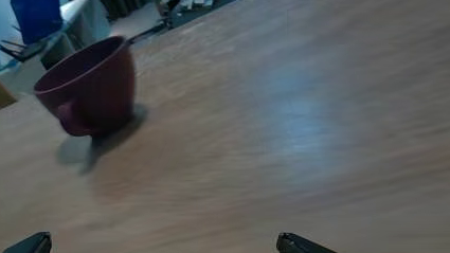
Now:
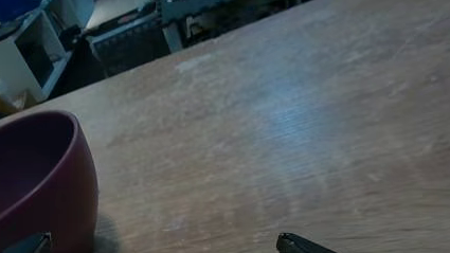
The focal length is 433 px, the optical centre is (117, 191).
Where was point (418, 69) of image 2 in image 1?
[329, 8]
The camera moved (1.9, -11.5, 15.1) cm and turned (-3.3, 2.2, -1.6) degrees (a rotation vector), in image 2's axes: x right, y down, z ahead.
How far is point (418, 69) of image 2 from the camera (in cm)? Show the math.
Match in image 1: (329, 8)
Lens distortion: small
Without the rotation = (329, 8) rotated by (3.3, -2.2, 1.6) degrees = (319, -13)
Disparity in x = 319 - 418 = -99 px
Pixels from centre = 319 - 117 = 202 px
Depth = (focal length · move right - pixels from centre · move ahead) / disparity = (433 · 1.9 - 202 · 15.1) / (-99) = (822.7 - 3050.2) / (-99) = -2227.5 / (-99) = 22.5 cm
